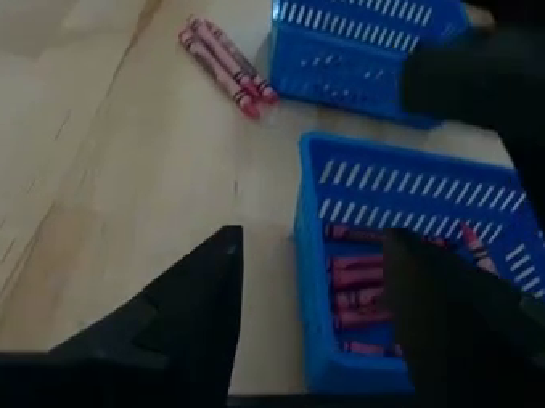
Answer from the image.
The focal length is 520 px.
1. What's the planar correction from the current tool axis to the blue tray at pixel 354,18? Answer in centimetres. Round it. Spell it out.
Right by six centimetres and up by two centimetres
2. Hey, is the hand aimed at the magenta crayon at pixel 269,93 to within about 4 centimetres? Yes or no?
Yes
3. By how much should the gripper move forward to bring its tips level with the magenta crayon at pixel 269,93? Answer in centimetres. Round it. Spell it out.
Twenty-five centimetres
4. How far forward, along the gripper's axis, is the blue tray at pixel 354,18 from the tips of the jaws? Answer in centimetres. Round it. Spell it out.
Thirty-four centimetres
